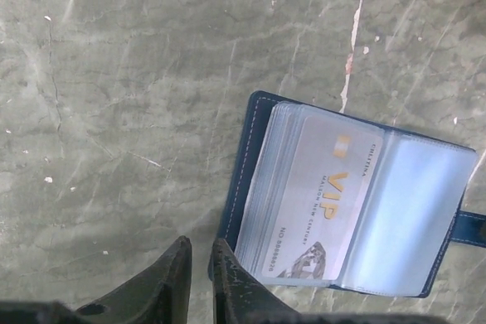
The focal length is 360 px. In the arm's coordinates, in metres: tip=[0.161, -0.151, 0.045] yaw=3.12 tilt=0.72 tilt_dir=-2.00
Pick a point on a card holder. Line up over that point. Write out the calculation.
Card holder: pixel (391, 234)
Going straight down, the gripper lands at: (179, 217)
Offset right in the image ≈ 0.122 m
Offset up in the image ≈ -0.014 m
Image right, in the arm's axes = (cos(yaw), sin(yaw)) = (cos(3.12), sin(3.12)) = (-1.000, 0.022)
Image up, in the arm's axes = (-sin(yaw), cos(yaw)) = (-0.022, -1.000)
Move = offset right × image right + offset up × image up = 0.122 × (-1.000, 0.022) + (-0.014) × (-0.022, -1.000) = (-0.122, 0.017) m
Goal = tip + move = (0.161, -0.151) + (-0.122, 0.017) = (0.039, -0.134) m
Distance to move = √((-0.122)² + 0.017²) = 0.123 m
Lined up to begin with (within 0.02 m)? 0.123 ≥ 0.02, so no
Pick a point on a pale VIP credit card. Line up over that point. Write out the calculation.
Pale VIP credit card: pixel (337, 151)
Going straight down, the gripper lands at: (179, 217)
Offset right in the image ≈ 0.080 m
Offset up in the image ≈ 0.035 m
Image right, in the arm's axes = (cos(yaw), sin(yaw)) = (cos(3.12), sin(3.12)) = (-1.000, 0.022)
Image up, in the arm's axes = (-sin(yaw), cos(yaw)) = (-0.022, -1.000)
Move = offset right × image right + offset up × image up = 0.080 × (-1.000, 0.022) + 0.035 × (-0.022, -1.000) = (-0.081, -0.033) m
Goal = tip + move = (0.161, -0.151) + (-0.081, -0.033) = (0.080, -0.184) m
Distance to move = √((-0.081)² + (-0.033)²) = 0.087 m
Lined up to begin with (within 0.02 m)? 0.087 ≥ 0.02, so no
